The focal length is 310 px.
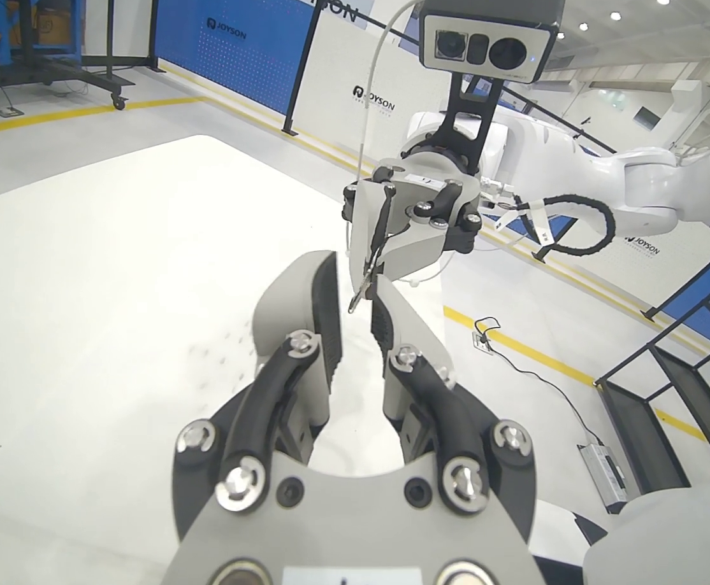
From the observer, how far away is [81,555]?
17.1cm

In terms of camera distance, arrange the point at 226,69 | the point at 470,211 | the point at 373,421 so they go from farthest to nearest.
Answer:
the point at 226,69, the point at 373,421, the point at 470,211

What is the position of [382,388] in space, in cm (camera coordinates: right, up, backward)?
(3.3, -11.4, -36.3)

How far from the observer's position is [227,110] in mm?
2863

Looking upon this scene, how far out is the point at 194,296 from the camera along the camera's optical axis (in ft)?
1.118

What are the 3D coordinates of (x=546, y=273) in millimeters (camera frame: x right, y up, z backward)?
(1994, 197, -3082)

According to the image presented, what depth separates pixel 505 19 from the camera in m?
0.127

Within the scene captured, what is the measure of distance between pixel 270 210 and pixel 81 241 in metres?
0.276

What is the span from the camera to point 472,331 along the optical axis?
180.8cm

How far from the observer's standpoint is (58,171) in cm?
138.1

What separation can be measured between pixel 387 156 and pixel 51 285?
10.552 ft

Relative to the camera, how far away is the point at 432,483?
0.208 feet

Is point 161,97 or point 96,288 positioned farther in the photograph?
point 161,97

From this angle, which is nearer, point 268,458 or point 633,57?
point 268,458

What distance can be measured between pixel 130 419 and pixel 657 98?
6369 mm

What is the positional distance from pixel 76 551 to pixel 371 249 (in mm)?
254

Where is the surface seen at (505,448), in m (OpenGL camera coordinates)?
(0.035, -0.036, -0.070)

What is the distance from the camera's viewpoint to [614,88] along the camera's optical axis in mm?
4136

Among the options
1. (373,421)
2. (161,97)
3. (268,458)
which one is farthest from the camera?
(161,97)

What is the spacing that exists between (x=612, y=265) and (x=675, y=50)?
3455 millimetres

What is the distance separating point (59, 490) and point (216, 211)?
37.9 centimetres

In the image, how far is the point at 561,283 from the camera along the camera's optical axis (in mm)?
3043

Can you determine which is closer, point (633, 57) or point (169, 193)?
point (169, 193)
